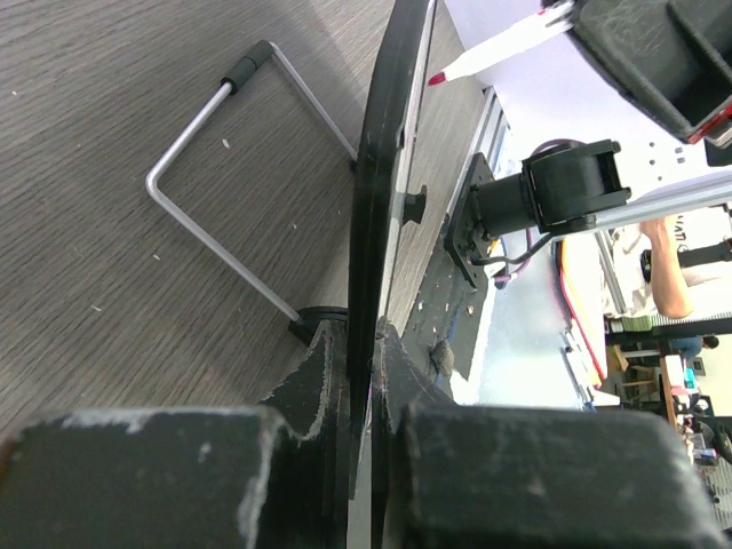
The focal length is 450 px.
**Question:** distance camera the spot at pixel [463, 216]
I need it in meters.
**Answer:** 0.478

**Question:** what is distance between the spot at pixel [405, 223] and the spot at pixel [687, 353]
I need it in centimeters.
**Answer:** 313.6

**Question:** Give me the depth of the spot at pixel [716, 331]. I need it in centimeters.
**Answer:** 182.8

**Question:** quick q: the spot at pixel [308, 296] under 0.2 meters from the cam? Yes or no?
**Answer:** No.

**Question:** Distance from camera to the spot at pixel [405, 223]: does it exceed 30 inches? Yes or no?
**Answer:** No.

